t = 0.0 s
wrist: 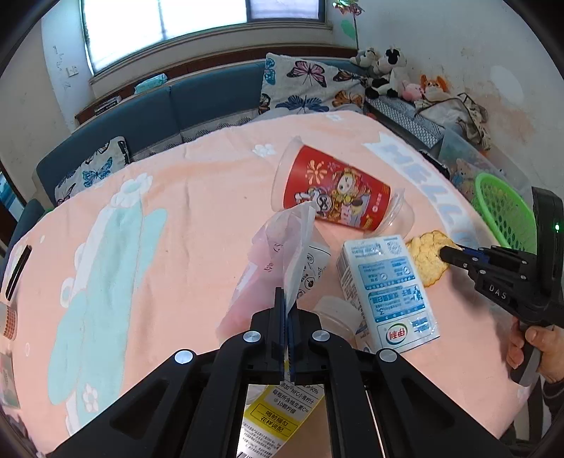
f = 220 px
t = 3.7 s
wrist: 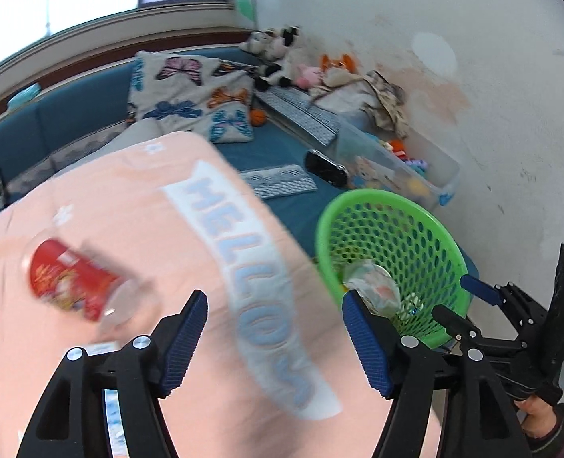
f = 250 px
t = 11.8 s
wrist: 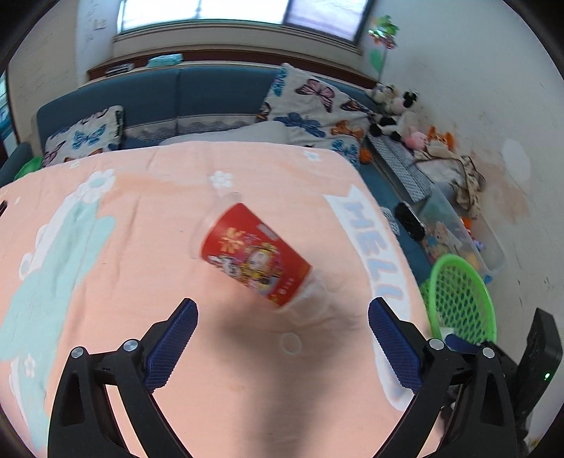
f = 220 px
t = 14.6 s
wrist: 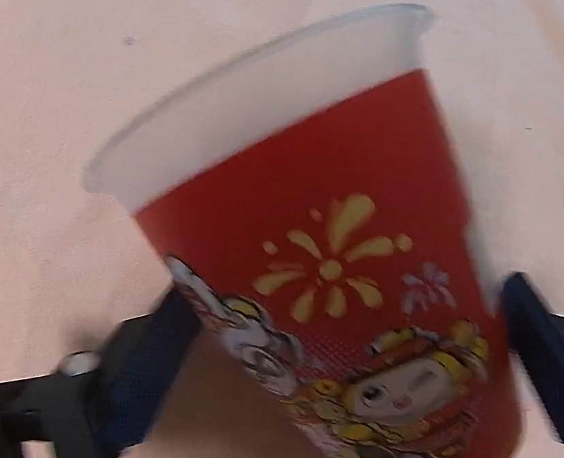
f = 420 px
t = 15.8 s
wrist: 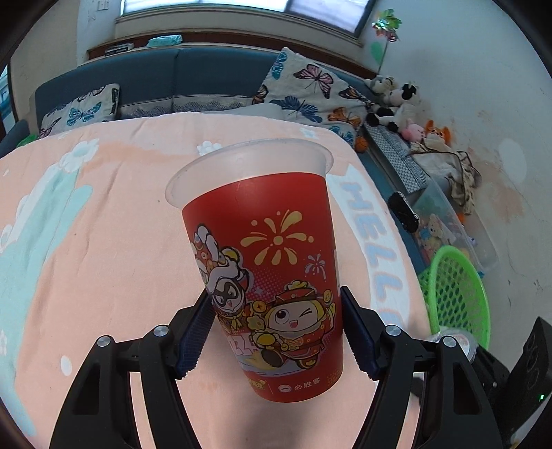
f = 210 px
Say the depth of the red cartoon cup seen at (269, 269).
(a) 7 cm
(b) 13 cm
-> (a) 7 cm
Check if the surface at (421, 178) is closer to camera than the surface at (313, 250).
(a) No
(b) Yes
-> (a) No
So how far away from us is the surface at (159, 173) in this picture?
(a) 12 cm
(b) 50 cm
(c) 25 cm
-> (c) 25 cm
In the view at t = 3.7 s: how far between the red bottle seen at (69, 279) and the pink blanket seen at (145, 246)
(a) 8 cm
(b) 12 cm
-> (b) 12 cm
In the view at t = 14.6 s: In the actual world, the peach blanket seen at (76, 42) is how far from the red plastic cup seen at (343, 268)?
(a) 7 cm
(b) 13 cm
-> (b) 13 cm
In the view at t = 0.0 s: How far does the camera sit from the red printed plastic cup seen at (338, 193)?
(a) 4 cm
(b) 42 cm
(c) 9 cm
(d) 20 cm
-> (d) 20 cm
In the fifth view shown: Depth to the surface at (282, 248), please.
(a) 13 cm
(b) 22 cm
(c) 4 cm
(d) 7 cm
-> (d) 7 cm
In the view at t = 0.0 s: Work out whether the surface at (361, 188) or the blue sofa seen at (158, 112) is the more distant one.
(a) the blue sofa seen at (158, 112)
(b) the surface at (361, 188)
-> (a) the blue sofa seen at (158, 112)
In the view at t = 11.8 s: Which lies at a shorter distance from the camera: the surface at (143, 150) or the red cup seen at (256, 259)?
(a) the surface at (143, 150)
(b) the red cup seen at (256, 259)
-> (b) the red cup seen at (256, 259)
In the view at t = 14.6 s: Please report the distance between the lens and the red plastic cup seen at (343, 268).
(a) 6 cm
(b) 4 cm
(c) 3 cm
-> (a) 6 cm
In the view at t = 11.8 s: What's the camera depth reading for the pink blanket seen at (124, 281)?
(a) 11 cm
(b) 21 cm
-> (b) 21 cm
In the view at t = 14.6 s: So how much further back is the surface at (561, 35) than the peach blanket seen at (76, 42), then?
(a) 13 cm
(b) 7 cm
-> (b) 7 cm
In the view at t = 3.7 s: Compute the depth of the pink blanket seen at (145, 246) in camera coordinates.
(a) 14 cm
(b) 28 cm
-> (b) 28 cm
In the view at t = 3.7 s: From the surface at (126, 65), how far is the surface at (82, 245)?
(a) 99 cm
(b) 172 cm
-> (a) 99 cm
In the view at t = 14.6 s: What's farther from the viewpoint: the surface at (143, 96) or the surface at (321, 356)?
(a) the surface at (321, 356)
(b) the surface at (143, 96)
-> (b) the surface at (143, 96)
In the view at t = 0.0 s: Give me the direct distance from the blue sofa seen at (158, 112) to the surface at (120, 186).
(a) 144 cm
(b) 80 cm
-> (b) 80 cm
